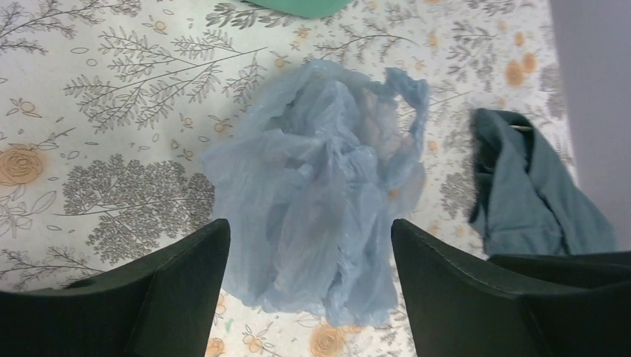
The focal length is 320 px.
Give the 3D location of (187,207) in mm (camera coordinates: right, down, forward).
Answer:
(-113, 22, 277)

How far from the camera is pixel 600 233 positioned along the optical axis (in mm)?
447

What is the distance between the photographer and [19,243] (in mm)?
230

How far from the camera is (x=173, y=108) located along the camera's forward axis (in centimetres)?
27.2

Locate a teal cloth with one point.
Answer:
(528, 193)

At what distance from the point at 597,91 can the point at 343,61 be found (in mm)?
471

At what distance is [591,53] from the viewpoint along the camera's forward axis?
0.514 m

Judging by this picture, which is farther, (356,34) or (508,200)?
(508,200)

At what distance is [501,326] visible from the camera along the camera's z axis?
0.207 feet

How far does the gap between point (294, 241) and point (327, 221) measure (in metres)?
0.023

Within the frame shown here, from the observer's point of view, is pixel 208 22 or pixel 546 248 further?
pixel 546 248

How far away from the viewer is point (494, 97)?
43.9 cm

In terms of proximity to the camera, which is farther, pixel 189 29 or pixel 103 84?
pixel 189 29

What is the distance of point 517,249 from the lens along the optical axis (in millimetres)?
431

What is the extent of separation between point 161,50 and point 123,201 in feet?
0.427

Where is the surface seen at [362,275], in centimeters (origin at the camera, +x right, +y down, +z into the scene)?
(2.7, 5.7, 19.6)

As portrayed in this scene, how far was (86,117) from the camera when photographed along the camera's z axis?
24.7 cm

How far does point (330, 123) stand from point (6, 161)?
0.764 feet
